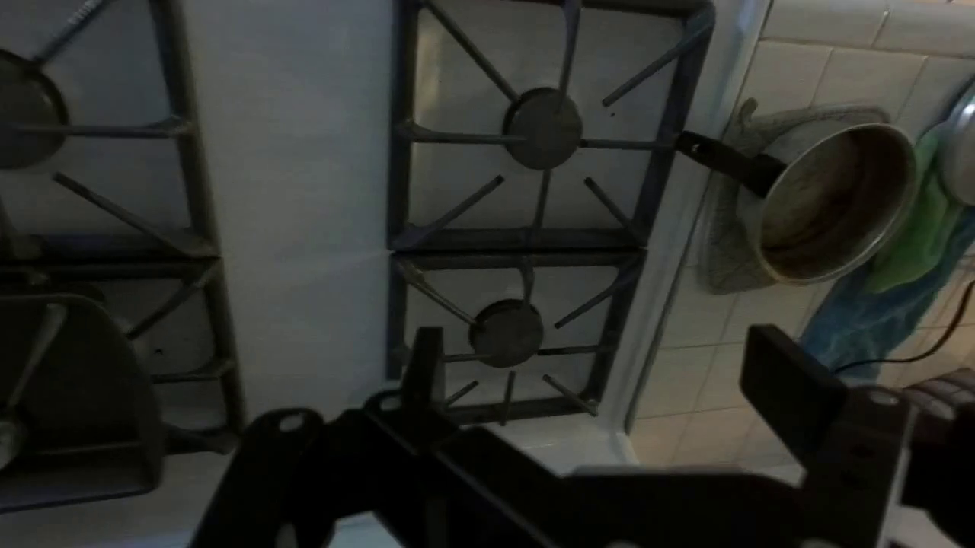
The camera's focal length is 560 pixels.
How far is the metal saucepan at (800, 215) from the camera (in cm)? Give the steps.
Real size ~ 15.6 cm
Edges: (793, 128), (806, 284)
Apparent size = sqrt((806 - 793)**2 + (284 - 128)**2) = 157 px
Depth = focal length * real size / apparent size = 560 * 15.6 / 157 = 55.6 cm
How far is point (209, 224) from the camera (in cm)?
46.1
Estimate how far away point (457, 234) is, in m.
0.516
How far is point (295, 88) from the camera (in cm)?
42.4
